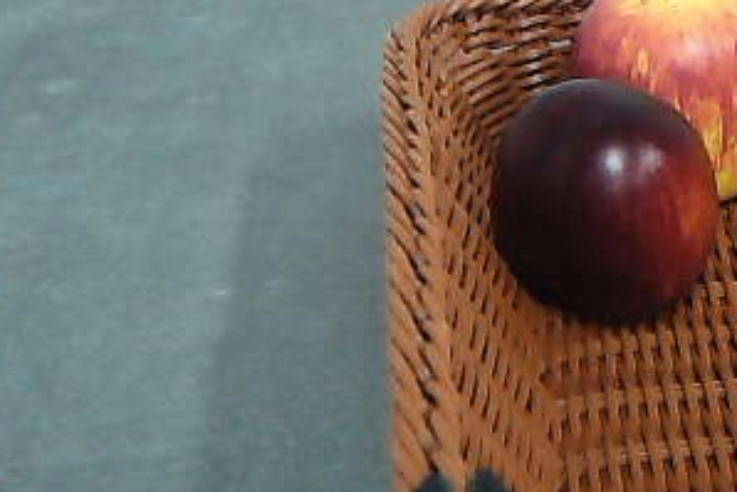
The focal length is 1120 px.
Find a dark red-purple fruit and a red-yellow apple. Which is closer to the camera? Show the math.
Dark red-purple fruit: at (604, 191), depth ≈ 29.3 cm
Red-yellow apple: at (693, 35), depth ≈ 33.2 cm
Comparison: 29.3 < 33.2
Answer: dark red-purple fruit
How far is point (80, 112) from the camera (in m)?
0.491
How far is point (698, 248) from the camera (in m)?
0.307
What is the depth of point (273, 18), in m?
0.569
